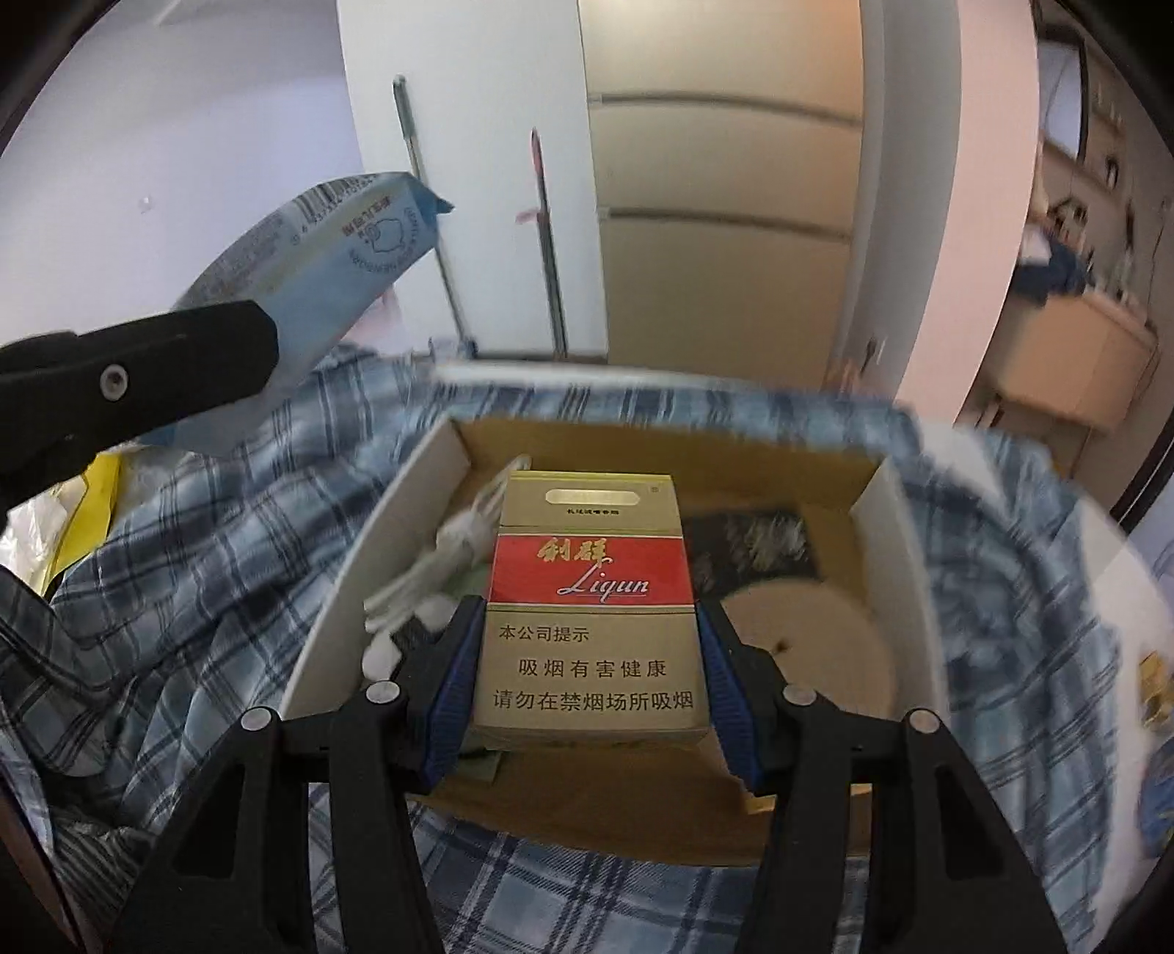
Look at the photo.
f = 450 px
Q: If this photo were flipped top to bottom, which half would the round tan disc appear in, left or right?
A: right
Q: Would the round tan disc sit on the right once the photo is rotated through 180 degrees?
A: no
